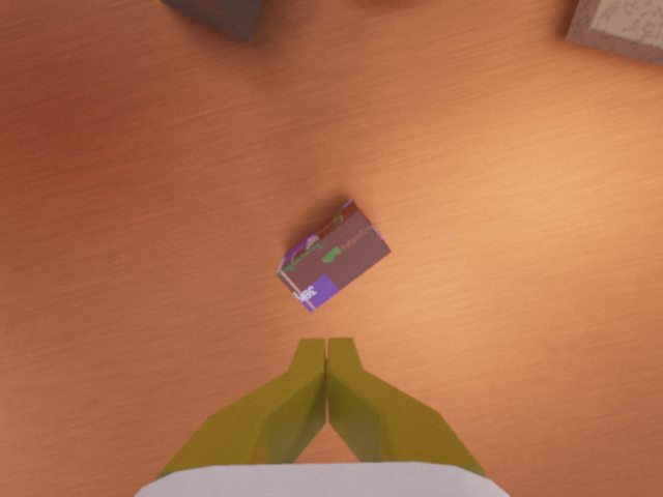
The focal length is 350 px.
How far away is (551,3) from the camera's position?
0.235 metres

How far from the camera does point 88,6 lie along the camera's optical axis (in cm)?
23.3

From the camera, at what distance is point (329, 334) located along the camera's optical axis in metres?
0.299

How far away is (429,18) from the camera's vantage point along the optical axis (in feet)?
0.775

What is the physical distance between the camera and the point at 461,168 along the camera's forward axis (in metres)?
0.263

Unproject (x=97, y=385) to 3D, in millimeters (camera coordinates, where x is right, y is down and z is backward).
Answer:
(-206, 121, -310)

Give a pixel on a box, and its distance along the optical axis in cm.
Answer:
(332, 256), 22.6 cm

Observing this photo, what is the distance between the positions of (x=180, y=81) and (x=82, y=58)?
2.64 inches

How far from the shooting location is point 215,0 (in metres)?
0.171

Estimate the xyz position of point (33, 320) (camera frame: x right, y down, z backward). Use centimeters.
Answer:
(-24.8, 6.0, -29.2)

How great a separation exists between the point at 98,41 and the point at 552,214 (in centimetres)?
35.1

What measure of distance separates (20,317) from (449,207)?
36.1 cm

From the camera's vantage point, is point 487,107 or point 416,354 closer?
point 487,107

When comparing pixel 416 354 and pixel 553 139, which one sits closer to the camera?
pixel 553 139

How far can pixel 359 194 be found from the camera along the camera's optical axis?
267 millimetres

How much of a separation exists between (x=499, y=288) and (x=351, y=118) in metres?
0.181

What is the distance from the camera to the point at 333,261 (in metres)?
0.226

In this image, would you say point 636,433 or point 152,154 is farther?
point 636,433
